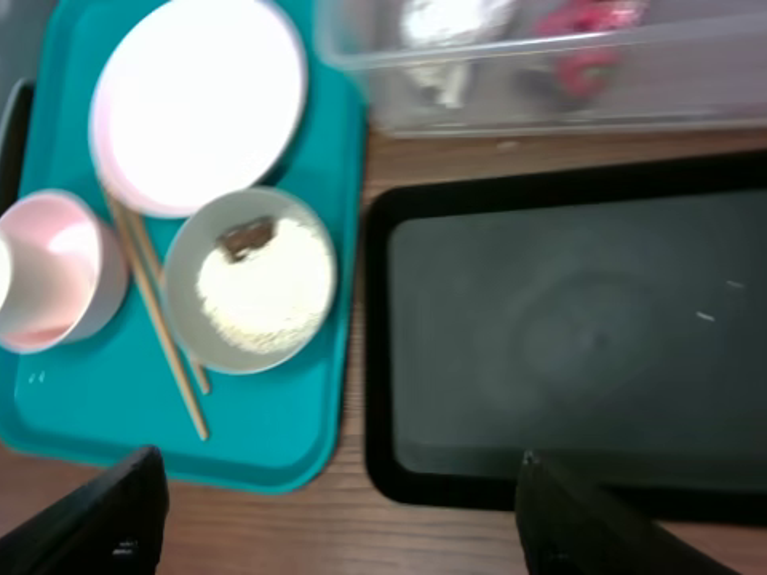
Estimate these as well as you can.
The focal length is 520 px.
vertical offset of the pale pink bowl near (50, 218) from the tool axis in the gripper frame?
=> Down: 5.0 cm.
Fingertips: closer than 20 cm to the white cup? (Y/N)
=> N.
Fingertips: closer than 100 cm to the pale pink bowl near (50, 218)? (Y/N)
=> Y.
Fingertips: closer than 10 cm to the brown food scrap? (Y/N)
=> N.
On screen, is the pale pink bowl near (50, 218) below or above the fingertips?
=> Above.
